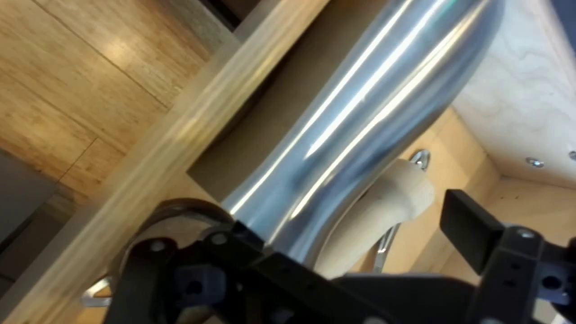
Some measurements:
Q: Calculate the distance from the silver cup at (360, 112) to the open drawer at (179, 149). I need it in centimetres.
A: ~8.1 centimetres
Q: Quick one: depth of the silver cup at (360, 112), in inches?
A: ~5.7 inches
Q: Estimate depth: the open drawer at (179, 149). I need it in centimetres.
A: ~9.8 centimetres
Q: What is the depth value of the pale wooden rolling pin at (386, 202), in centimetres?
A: ~20.7 centimetres
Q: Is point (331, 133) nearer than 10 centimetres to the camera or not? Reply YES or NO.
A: NO
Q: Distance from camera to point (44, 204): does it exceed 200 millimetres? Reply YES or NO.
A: YES
